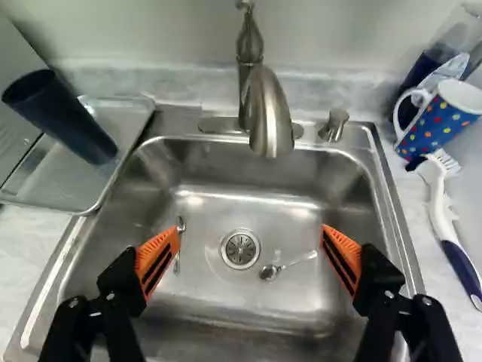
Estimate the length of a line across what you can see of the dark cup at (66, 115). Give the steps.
Physical size ≈ 7.9 cm
Endpoints: (50, 136), (78, 100)
Apparent size = √((78 − 50)² + (136 − 100)²) = 46 px
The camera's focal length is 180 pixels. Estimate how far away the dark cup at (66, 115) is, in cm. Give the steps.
Depth = focal length × physical size ÷ apparent size = 180 × 7.9 ÷ 46 = 30.9 cm
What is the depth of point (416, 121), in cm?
34.6
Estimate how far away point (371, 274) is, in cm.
10.9
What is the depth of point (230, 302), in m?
0.453
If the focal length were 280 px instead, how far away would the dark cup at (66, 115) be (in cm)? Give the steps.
Depth = focal length × physical size ÷ apparent size = 280 × 7.9 ÷ 46 = 48.1 cm
